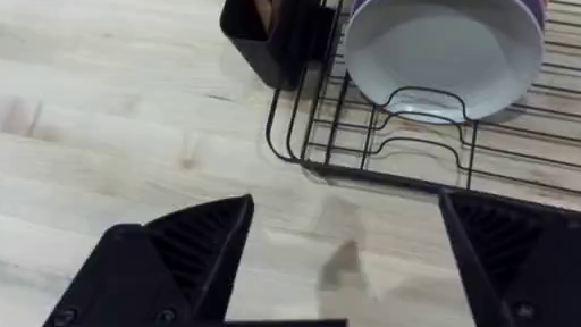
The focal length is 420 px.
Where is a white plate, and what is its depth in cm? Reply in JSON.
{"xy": [445, 34], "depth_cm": 36.9}
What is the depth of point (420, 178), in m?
0.415
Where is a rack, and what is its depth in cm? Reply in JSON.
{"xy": [571, 154], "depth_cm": 42.9}
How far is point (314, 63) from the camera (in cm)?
47.0
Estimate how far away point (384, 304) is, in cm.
40.4
